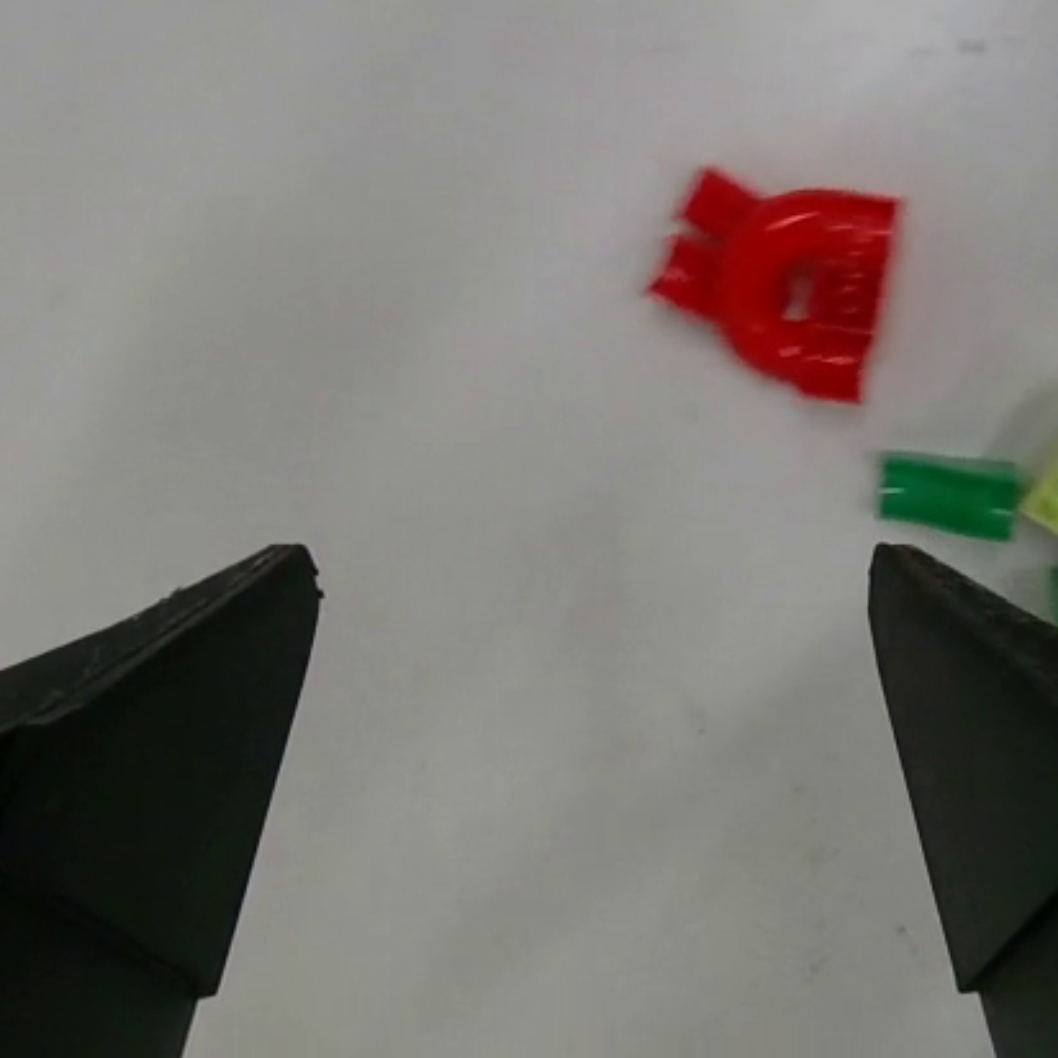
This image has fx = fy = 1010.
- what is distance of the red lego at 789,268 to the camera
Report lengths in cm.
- Approximately 24 centimeters.
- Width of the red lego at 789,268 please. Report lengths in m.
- Approximately 0.05 meters.
